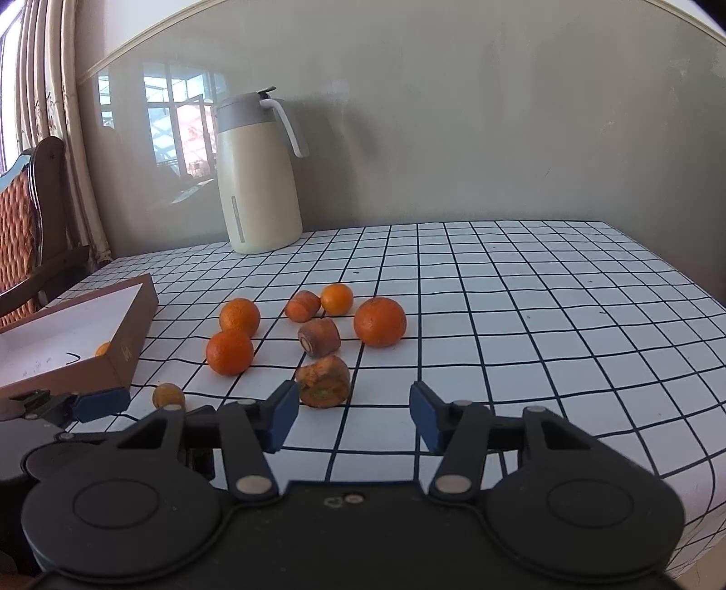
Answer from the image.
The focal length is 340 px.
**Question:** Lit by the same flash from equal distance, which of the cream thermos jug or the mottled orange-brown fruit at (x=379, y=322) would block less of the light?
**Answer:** The mottled orange-brown fruit

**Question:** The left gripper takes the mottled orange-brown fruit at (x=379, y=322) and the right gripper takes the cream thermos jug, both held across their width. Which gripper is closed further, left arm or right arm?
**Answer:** Left arm

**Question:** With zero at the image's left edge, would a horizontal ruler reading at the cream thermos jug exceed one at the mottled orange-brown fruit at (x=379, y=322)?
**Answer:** No

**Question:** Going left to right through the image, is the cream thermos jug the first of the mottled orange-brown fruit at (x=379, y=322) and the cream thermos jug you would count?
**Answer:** Yes

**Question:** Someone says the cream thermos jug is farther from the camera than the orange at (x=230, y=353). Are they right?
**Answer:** Yes

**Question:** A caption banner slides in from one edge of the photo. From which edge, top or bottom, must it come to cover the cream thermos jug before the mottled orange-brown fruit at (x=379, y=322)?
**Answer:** Top

